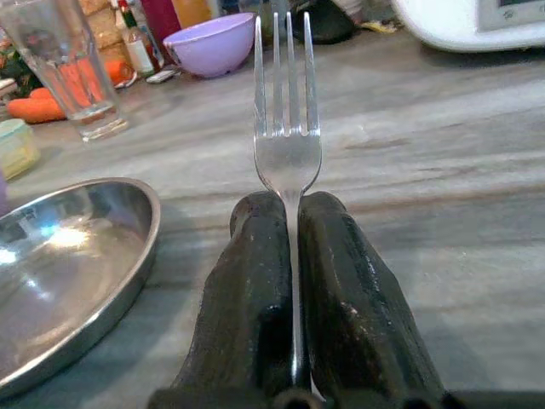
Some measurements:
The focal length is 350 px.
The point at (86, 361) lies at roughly 15 cm from the camera.
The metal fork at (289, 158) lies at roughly 12 cm from the camera.
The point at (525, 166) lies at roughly 18 cm from the camera.
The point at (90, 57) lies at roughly 37 cm from the camera.
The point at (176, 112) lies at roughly 43 cm from the camera.
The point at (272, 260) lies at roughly 7 cm from the camera.
